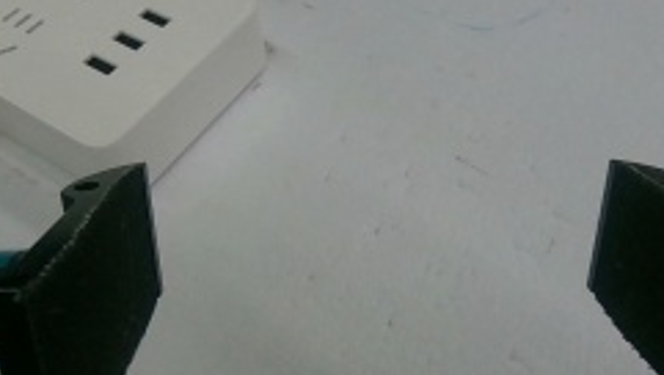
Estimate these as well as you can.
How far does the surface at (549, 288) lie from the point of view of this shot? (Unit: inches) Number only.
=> 7.4
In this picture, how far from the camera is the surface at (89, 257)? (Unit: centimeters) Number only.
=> 8.6
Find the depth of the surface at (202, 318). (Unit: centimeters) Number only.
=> 18.4
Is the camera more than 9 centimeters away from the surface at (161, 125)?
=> Yes
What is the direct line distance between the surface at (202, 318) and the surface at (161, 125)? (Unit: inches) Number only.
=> 2.6
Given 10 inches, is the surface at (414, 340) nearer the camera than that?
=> Yes
